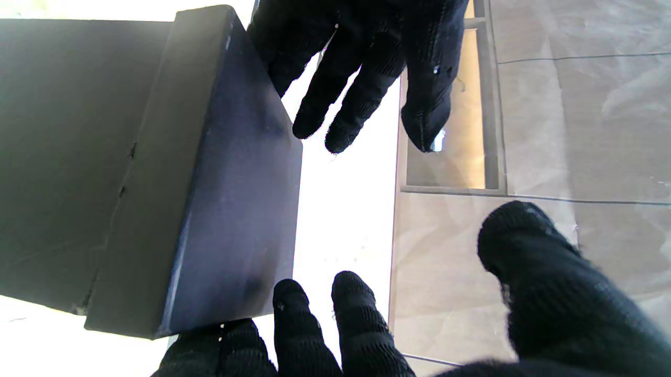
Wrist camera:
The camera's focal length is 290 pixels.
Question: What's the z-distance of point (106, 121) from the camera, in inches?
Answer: I'd estimate 4.2 in.

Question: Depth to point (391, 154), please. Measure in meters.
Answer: Point (391, 154) sits about 0.474 m away.

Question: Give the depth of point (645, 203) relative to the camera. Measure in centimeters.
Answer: I'd say 37.0 cm.

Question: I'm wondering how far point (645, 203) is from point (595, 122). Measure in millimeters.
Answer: 127 mm

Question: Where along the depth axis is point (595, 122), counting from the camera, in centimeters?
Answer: Looks like 41.0 cm.

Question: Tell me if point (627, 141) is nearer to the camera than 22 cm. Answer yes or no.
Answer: no

